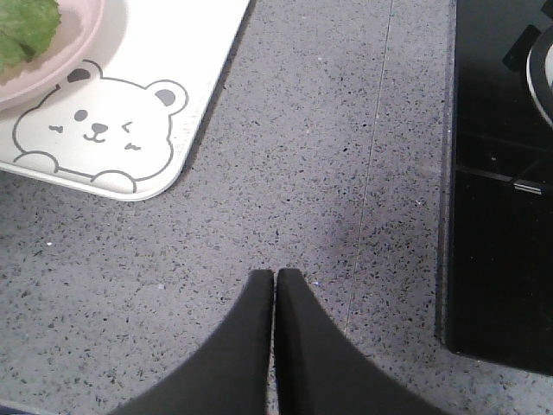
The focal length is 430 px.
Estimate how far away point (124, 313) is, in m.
0.259
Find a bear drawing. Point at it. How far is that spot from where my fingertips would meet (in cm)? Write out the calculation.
Where the fingertips would meet: pixel (277, 301), depth ≈ 12.0 cm
Bear drawing: pixel (110, 137), depth ≈ 31.3 cm
Forward = object depth − fingertip depth = 31.3 − 12.0 = 19.3 cm
Right of the fingertips ≈ -12.1 cm
Down from the fingertips ≈ -7.2 cm
Total distance = √(forward² + right² + down²) = √(19.3² + (-12.1)² + (-7.2)²) = 23.9 cm
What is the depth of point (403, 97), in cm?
35.6
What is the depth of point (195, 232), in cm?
28.7
